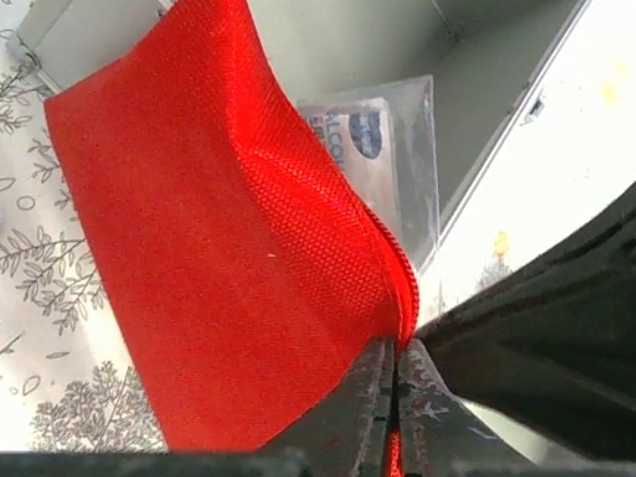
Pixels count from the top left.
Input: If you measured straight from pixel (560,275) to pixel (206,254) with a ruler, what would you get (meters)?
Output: about 0.093 meters
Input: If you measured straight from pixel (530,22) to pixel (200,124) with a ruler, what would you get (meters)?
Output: about 0.282 meters
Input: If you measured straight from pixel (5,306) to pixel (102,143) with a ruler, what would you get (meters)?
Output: about 0.109 meters
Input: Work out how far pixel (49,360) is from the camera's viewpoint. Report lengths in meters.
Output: about 0.275 meters
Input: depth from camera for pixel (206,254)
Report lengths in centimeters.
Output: about 17.6 centimeters
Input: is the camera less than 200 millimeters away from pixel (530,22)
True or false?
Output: false
